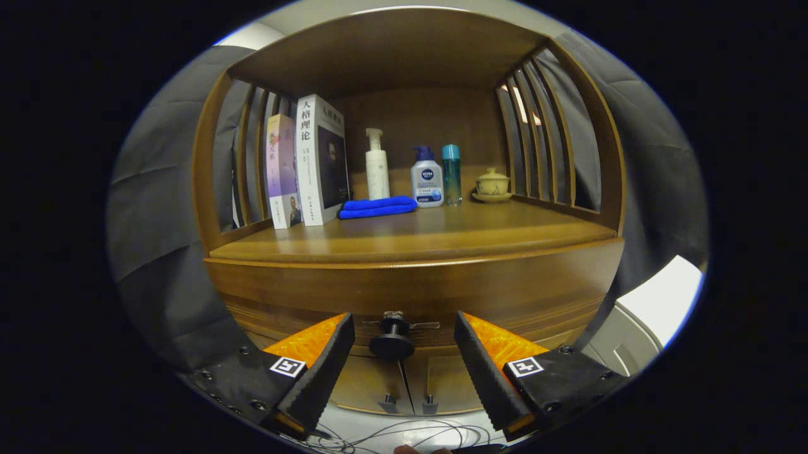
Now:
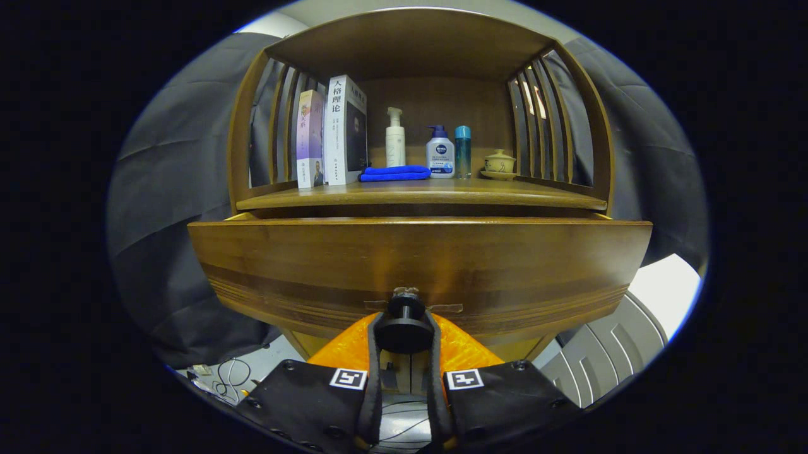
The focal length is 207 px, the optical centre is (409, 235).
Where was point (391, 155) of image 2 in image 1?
[372, 184]
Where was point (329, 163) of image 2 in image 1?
[304, 200]
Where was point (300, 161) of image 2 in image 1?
[273, 199]
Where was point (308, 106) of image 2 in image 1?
[276, 135]
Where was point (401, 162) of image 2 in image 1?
[385, 192]
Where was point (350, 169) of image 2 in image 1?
[327, 205]
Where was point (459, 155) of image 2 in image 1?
[447, 177]
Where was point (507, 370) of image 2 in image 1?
on the gripper
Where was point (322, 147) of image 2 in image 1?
[296, 181]
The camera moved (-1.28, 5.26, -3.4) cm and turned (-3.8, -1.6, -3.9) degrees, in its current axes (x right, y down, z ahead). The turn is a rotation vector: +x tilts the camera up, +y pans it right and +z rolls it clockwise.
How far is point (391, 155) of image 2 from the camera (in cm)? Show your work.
In image 1: (372, 184)
Lens distortion: too large to triangulate
Depth ≈ 40.9 cm
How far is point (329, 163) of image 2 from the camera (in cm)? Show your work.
In image 1: (304, 200)
Lens distortion: too large to triangulate
Depth ≈ 32.7 cm
